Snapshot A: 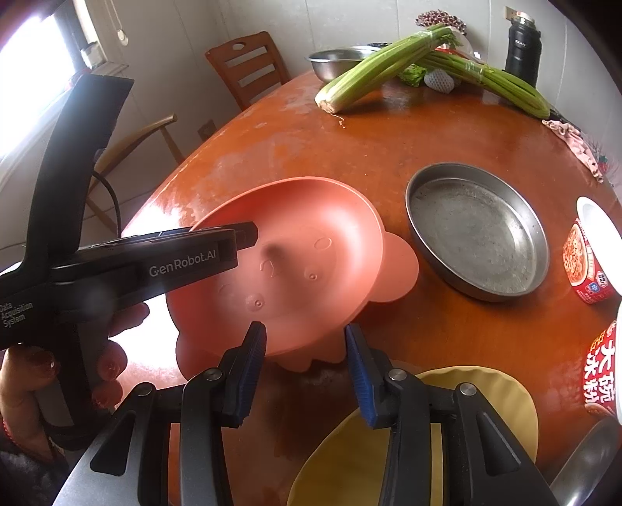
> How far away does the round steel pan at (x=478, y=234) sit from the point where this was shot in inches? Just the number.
6.4
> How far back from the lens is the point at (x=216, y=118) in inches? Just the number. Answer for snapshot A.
39.9
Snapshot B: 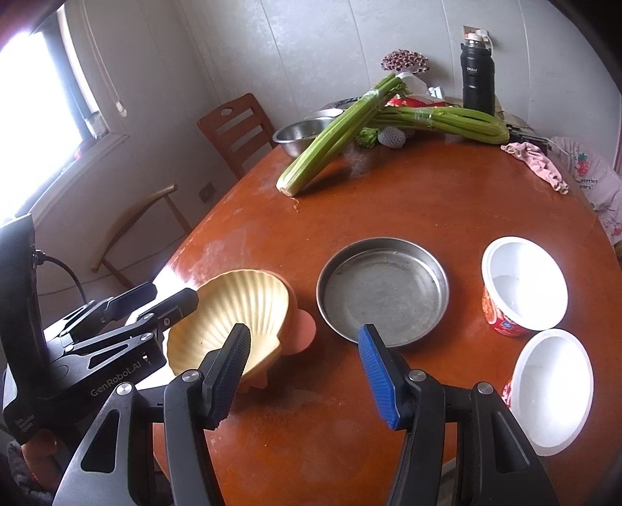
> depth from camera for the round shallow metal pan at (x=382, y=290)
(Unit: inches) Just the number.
9.9
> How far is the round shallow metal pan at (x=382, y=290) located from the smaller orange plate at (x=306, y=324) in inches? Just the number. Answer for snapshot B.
3.7
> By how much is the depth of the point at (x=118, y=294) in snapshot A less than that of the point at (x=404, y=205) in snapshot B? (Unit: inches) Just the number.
10.9
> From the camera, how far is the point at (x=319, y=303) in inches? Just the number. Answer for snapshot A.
5.8
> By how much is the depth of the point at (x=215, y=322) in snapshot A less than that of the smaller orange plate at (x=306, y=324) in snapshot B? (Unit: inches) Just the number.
2.9
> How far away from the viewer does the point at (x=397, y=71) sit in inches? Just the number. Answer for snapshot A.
10.7
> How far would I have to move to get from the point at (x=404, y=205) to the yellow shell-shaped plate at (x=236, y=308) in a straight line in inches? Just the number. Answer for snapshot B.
10.9
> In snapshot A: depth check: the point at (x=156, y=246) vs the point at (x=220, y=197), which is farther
point at (x=220, y=197)
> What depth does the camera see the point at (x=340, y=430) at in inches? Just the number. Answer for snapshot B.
6.8
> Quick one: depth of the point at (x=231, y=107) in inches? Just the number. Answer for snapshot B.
38.4
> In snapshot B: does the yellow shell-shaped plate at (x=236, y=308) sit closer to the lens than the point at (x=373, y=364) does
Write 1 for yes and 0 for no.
0
